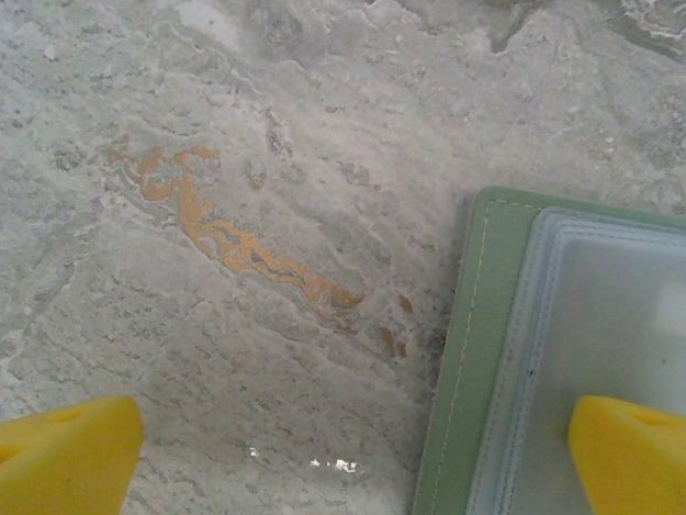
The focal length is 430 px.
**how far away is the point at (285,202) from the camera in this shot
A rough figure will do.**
4 in.

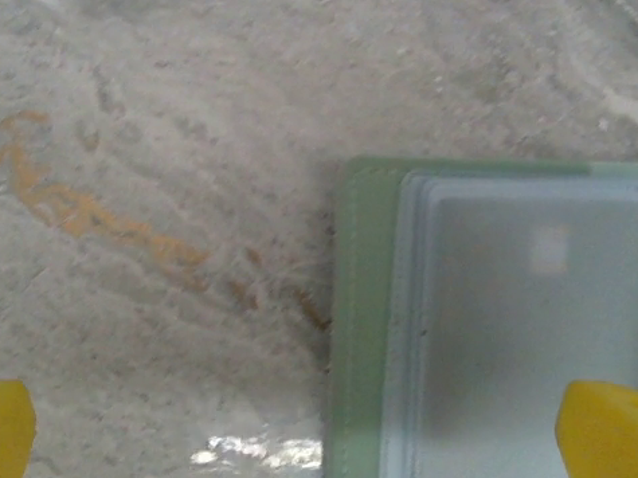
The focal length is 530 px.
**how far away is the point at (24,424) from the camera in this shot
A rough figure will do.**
4 in.

